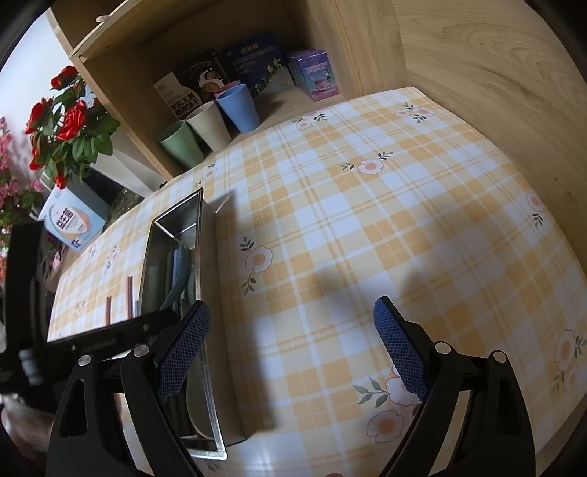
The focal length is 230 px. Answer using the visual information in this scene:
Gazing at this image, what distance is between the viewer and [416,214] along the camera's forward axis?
19.3 cm

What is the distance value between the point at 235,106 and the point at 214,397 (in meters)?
0.485

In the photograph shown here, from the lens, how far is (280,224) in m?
0.245

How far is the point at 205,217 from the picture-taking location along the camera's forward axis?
254 millimetres

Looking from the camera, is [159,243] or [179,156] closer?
[159,243]

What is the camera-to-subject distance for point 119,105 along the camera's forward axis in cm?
27.3

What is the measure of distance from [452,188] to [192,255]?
0.316 meters

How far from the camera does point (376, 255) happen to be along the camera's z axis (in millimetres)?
187

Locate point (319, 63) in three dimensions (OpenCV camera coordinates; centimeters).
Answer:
(6.4, -38.9, 37.0)

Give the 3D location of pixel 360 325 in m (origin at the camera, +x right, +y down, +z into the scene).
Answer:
(0.055, 0.063, 0.161)

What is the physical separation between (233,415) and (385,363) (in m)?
0.123

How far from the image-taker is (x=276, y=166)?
307 millimetres

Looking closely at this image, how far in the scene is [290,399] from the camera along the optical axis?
0.146 m

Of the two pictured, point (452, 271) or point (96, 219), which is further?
point (96, 219)

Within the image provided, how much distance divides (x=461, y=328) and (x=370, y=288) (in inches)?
3.36

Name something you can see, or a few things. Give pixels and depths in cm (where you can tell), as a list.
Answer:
- carton (73, 224)
- yellow plaid cloth (367, 219): 21.0 cm
- tray (200, 235): 21.7 cm

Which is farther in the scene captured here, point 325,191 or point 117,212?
point 117,212

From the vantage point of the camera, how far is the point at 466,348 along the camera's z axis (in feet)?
0.385
